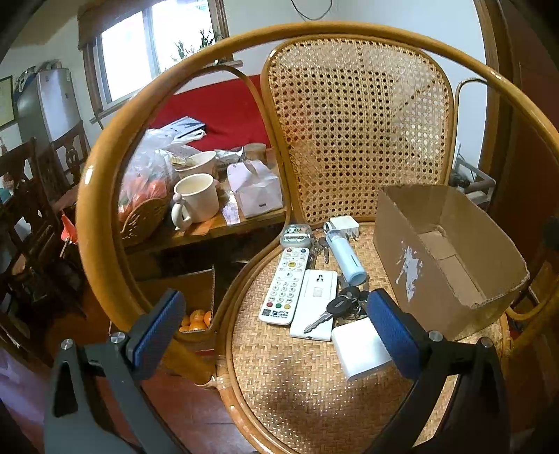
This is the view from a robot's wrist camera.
depth reading for the point at [280, 196] (m) = 0.471
camera range to the point at [448, 255] (m) = 0.292
dist the point at [310, 164] to the point at [244, 167] (m) = 0.194
dist the point at [201, 362] to the point at [353, 335] (m) = 0.174
distance between the point at [280, 196] and the point at [394, 346] (m) = 0.418
distance from camera to the point at [394, 346] (m) = 0.074
camera range to the point at [353, 335] (m) = 0.203
proximity winner the point at [201, 362] vs the point at [310, 164] = point at [201, 362]
